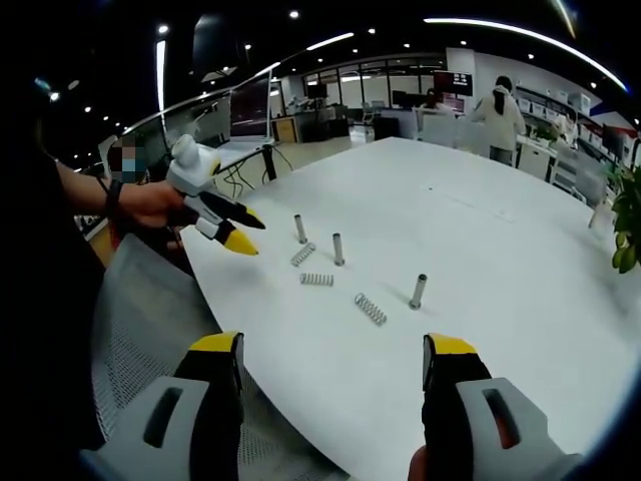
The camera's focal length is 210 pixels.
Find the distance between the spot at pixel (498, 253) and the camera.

31.2 centimeters

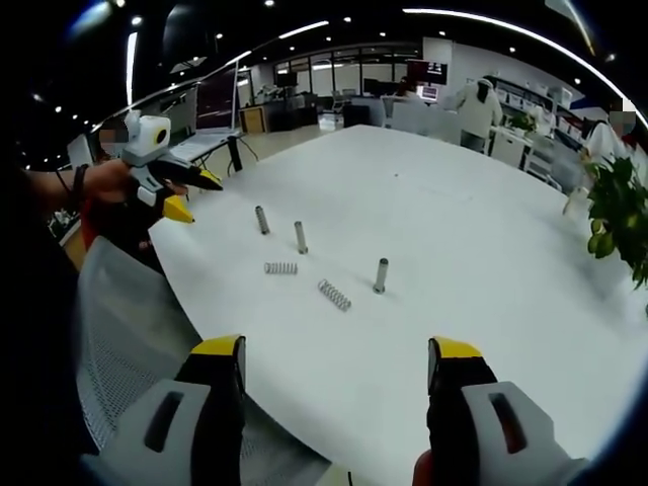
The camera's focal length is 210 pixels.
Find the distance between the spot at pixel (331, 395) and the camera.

19.1 centimeters

